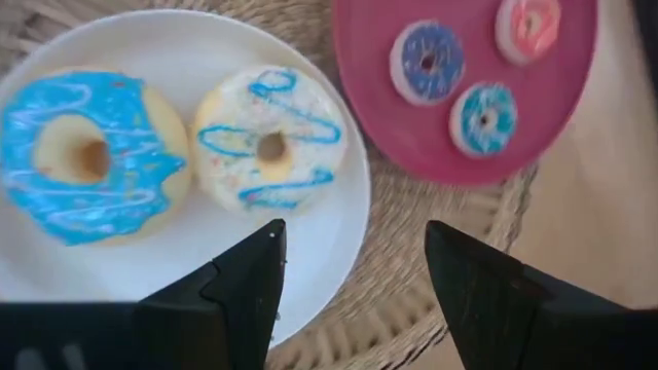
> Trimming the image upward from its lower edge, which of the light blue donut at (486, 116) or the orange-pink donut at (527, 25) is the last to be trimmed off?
the orange-pink donut
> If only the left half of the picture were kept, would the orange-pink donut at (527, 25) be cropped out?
yes
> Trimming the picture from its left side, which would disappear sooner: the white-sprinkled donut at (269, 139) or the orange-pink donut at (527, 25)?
the white-sprinkled donut
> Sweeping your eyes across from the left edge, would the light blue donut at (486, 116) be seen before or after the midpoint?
after
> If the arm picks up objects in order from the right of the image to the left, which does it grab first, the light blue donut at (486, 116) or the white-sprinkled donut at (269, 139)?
the light blue donut
